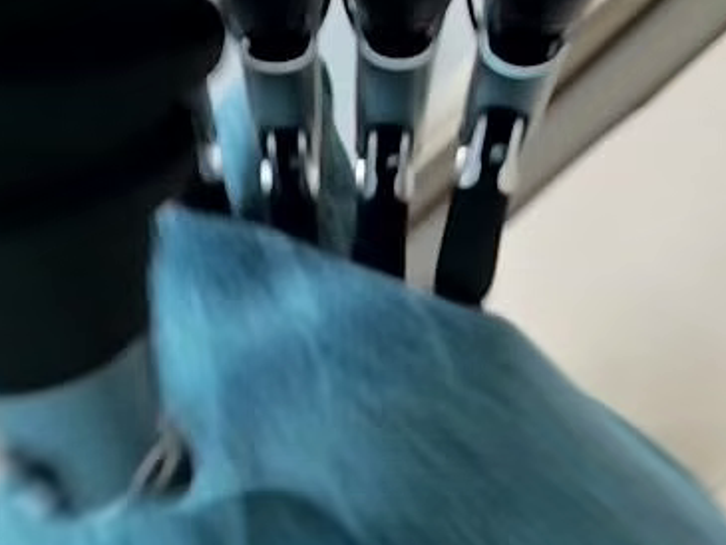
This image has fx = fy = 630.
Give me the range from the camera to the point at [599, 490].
105 mm

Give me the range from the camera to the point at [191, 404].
109 mm

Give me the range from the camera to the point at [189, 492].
102 mm

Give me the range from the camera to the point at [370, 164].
157 mm

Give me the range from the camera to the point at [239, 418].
107 mm

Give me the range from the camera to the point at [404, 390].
109 mm

